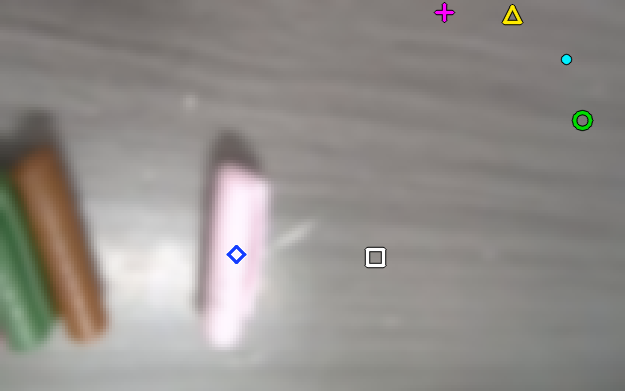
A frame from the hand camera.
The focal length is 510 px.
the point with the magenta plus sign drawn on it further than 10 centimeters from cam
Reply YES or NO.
YES
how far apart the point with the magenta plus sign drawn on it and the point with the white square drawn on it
About 7.8 centimeters, straight-line.
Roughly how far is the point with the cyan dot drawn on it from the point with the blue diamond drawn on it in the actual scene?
It's about 11.9 centimeters.
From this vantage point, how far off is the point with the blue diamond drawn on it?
It's about 15.5 centimeters away.
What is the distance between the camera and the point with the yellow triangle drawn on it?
16.8 centimeters from the camera.
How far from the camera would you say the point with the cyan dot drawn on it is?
About 18.4 centimeters.
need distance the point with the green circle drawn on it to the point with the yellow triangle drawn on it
I'd say 5.1 centimeters.
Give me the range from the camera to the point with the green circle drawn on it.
Estimated at 19.9 centimeters.
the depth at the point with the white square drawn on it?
Roughly 19.2 centimeters from the viewpoint.
